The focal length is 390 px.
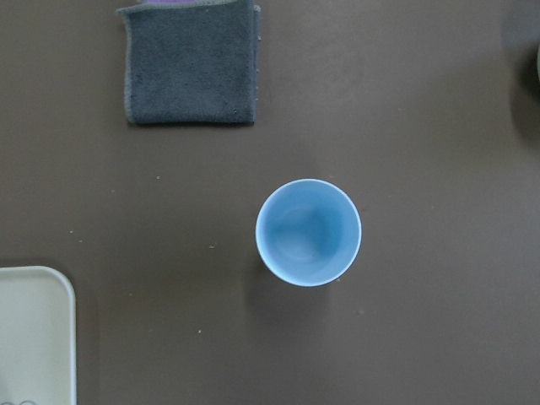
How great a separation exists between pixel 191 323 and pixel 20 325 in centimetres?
15.9

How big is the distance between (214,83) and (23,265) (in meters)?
0.250

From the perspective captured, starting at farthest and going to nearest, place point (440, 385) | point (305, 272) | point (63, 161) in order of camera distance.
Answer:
1. point (63, 161)
2. point (440, 385)
3. point (305, 272)

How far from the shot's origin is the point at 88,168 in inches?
14.80

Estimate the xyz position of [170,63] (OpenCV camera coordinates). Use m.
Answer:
(-0.097, -0.132, 0.374)

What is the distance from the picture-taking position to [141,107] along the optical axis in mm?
367

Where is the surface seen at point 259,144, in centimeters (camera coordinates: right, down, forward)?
(-1.1, -5.4, 37.5)

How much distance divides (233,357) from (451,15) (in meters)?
0.389

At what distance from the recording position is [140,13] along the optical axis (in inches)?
14.86

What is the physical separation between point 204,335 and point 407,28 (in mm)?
353

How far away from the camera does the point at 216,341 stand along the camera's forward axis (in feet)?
1.173

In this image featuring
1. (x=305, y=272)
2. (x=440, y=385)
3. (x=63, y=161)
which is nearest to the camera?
(x=305, y=272)

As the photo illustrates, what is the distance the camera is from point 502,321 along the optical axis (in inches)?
13.92

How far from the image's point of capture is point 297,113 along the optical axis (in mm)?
377

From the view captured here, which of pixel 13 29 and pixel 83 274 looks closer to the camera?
pixel 83 274

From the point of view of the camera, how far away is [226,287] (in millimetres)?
362

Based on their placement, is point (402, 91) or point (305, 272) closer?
point (305, 272)

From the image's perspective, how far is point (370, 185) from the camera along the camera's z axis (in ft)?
1.211

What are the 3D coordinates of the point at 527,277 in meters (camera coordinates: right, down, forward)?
(0.236, 0.070, 0.357)

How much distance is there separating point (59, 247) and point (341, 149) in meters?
0.283

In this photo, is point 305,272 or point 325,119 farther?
point 325,119

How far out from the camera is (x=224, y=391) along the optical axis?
0.353m

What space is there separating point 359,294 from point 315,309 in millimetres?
42
